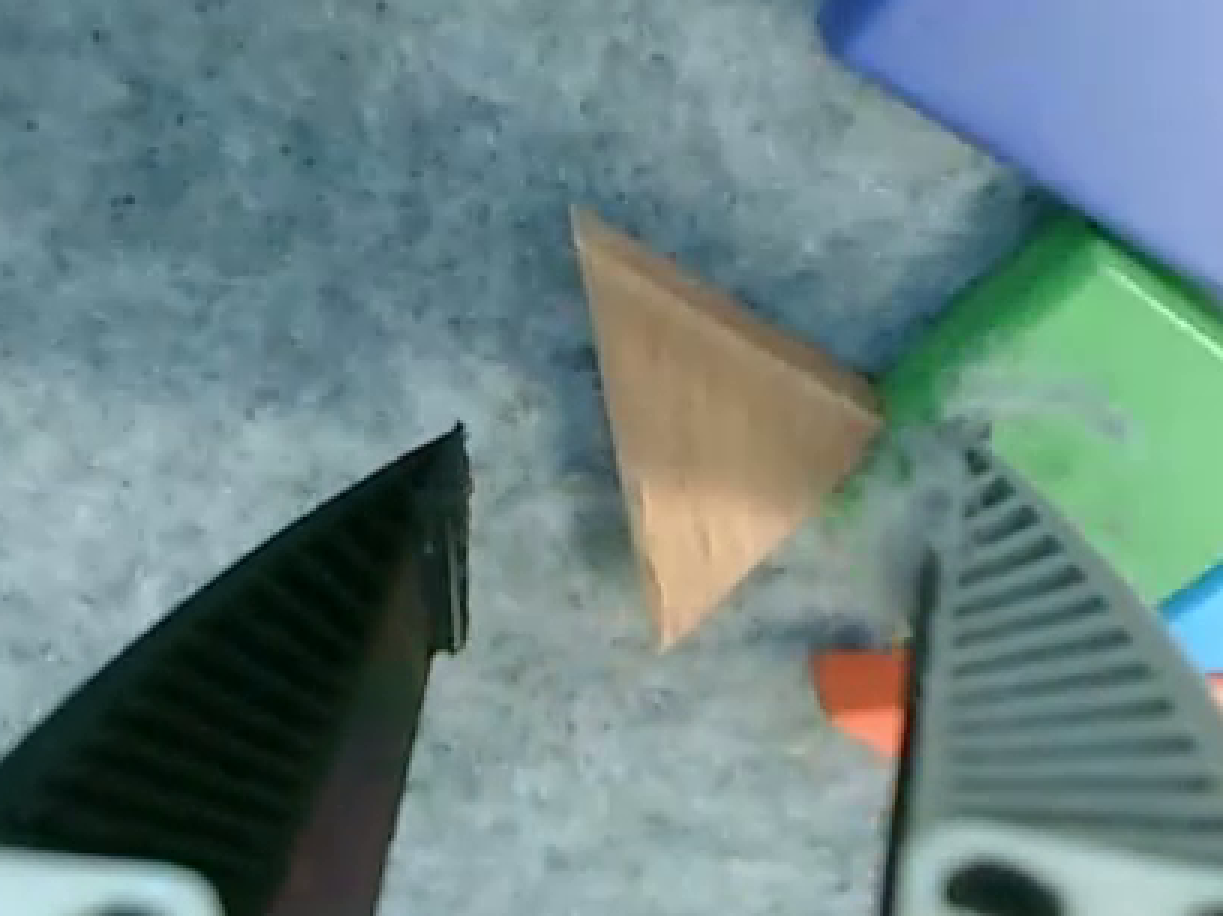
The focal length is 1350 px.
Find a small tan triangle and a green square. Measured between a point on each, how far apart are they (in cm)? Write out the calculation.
Small tan triangle: pixel (719, 427), depth ≈ 11.8 cm
Green square: pixel (1125, 412), depth ≈ 11.7 cm
Gap across the image ≈ 3.4 cm
Depth gap = 11.8 - 11.7 = 0.1 cm
Total distance = √(gap across the image² + depth gap²) = √(3.4² + 0.1²) = 3.4 cm
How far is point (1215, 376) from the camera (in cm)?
11.4
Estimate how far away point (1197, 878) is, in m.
0.073
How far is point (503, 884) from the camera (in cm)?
16.8
